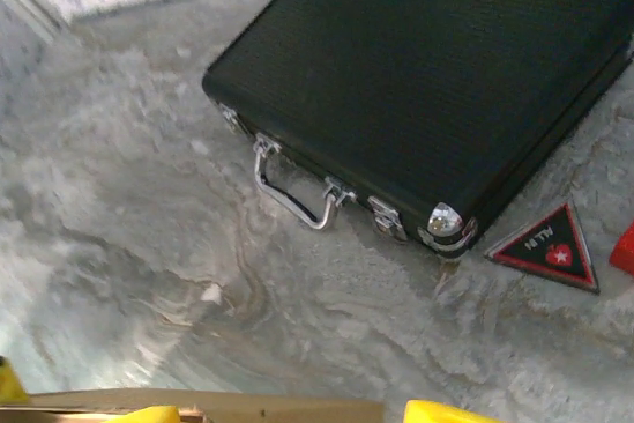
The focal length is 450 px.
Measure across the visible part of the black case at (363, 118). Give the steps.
Actual span ≈ 28.5 cm
Opposite edges: (225, 118), (582, 118)
Apparent span = 582 - 225 = 357 px
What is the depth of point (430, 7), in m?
0.34
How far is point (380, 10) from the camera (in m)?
0.36
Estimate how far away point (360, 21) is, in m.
0.37
